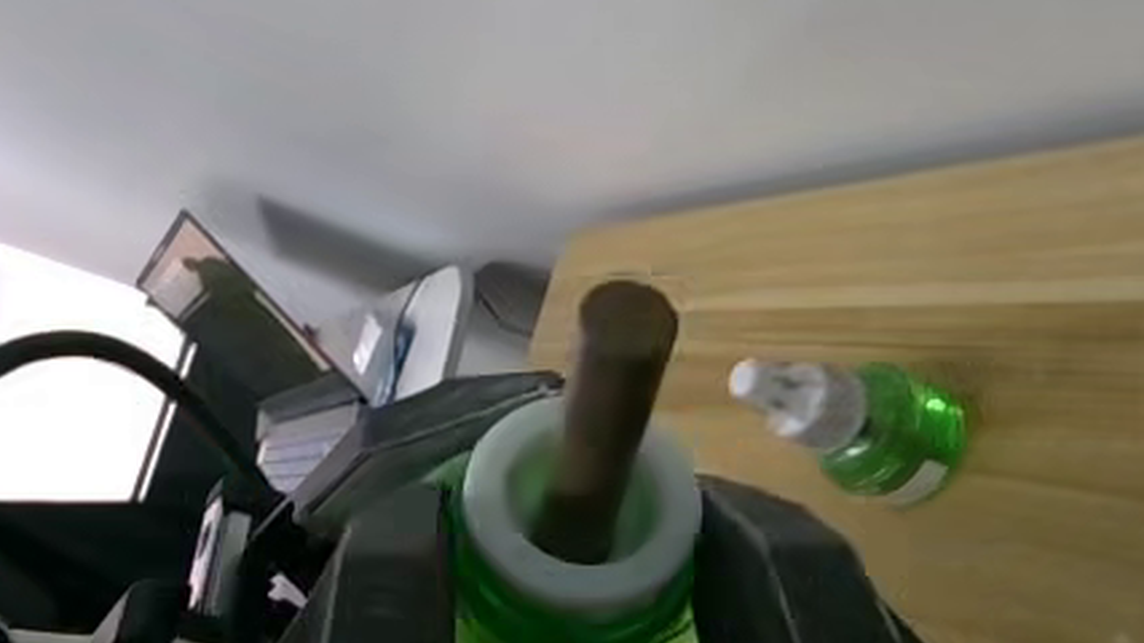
What's the biggest dimension of the bottle at <888, 432>? 8.0 cm
What's the span of the white cap at <810, 403> along its longest direction? 4.0 cm
Measure the width of the white cap at <810, 403> from the image. 2.6 cm
Set the gripper width for the bottle at <888, 432>: how wide is it? 3.8 cm
